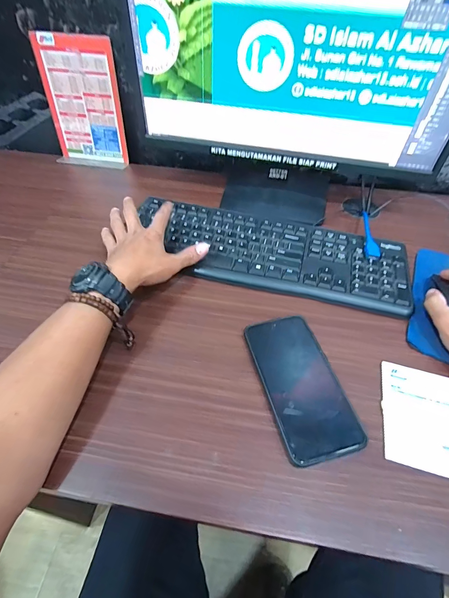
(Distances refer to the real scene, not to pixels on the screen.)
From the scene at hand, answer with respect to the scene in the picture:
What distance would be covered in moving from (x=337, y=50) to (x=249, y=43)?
0.394 ft

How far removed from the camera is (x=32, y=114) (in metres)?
0.667

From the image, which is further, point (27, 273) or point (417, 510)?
point (27, 273)

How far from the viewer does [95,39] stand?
21.43 inches

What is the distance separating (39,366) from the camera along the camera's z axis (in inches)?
10.62

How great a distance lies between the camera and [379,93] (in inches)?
17.20

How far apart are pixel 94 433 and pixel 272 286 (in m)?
0.277

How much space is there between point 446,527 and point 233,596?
782 mm

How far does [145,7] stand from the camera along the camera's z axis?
1.396 feet

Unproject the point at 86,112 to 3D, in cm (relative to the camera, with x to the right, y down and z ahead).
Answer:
(-27.7, -37.4, 62.0)

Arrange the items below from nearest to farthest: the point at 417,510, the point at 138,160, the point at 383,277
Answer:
1. the point at 417,510
2. the point at 383,277
3. the point at 138,160

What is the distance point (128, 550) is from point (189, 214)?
1.717 ft

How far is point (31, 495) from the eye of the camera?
0.841 feet

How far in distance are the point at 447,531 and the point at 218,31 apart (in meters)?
0.624

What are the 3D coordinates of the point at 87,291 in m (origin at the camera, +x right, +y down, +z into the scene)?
(-0.141, -0.008, 0.316)

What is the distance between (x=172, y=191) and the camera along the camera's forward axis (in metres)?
0.700

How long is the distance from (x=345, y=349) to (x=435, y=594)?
37.9cm

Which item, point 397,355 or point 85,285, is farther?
point 397,355

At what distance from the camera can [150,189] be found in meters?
0.691

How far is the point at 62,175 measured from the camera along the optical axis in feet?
2.296

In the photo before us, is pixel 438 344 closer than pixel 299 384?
No

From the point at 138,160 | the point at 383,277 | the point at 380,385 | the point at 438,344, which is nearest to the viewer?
the point at 380,385

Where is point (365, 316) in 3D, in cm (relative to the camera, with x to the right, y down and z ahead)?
(18.5, 2.2, 40.6)
